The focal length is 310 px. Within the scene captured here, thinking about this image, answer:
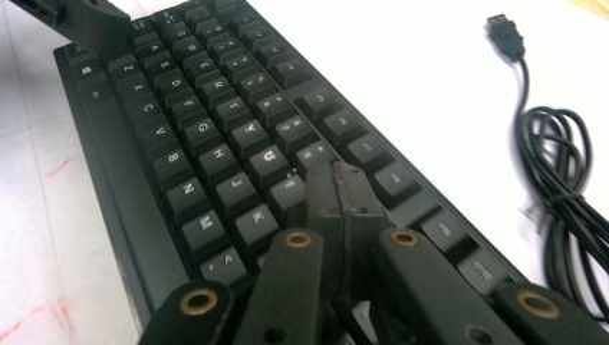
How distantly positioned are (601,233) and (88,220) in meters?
0.226

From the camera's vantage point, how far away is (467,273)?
0.112 meters

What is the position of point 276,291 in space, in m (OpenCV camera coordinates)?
(-0.005, 0.021, 0.056)

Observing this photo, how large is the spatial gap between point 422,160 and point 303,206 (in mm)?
81

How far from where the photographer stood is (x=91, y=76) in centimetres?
17.6

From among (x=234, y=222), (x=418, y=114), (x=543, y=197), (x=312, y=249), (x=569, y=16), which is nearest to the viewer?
(x=312, y=249)

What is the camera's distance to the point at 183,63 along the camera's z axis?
0.180 m

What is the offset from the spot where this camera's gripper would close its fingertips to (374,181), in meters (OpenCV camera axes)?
(0.021, -0.002, 0.023)

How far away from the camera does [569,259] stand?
0.133 meters

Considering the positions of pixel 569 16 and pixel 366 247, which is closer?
pixel 366 247

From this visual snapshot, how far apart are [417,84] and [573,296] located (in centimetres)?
13.5

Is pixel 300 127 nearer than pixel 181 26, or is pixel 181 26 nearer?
pixel 300 127

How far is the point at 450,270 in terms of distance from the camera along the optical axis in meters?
0.061

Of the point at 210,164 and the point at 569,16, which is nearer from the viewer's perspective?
the point at 210,164

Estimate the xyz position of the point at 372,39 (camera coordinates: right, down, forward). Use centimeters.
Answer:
(4.9, -9.5, 22.3)

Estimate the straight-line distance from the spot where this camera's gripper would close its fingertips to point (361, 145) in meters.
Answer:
0.040

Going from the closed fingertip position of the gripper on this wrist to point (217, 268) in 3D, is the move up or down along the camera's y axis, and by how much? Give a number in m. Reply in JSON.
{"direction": "down", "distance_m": 0.029}

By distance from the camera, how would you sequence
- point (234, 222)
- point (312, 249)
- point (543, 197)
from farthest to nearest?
point (543, 197)
point (234, 222)
point (312, 249)

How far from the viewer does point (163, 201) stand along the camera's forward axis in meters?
0.137

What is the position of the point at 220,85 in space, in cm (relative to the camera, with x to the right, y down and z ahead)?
(-4.5, -4.7, 16.8)

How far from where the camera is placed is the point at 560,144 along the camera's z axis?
165mm

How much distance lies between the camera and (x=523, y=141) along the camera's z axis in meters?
0.167

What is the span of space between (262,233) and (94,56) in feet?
0.516

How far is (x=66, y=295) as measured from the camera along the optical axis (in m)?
0.130

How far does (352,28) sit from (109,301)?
22.3 cm

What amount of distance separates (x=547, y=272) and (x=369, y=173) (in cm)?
8.8

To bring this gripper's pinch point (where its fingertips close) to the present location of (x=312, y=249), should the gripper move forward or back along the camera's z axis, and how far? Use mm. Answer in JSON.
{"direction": "back", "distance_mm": 44}
